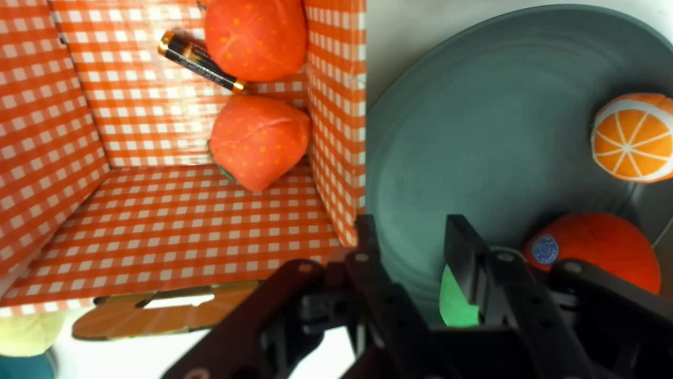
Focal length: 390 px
<question>What's the distance between point column 623, row 72 and point column 41, row 77? (in cm)</question>
<answer>Around 33.4cm.</answer>
<question>Does the gap between the lens and point column 623, row 72 exceed 50cm?</question>
<answer>no</answer>
<question>How far is point column 504, row 236 from me, looking through this camera? (in cm)</question>
<answer>30.2cm, roughly.</answer>
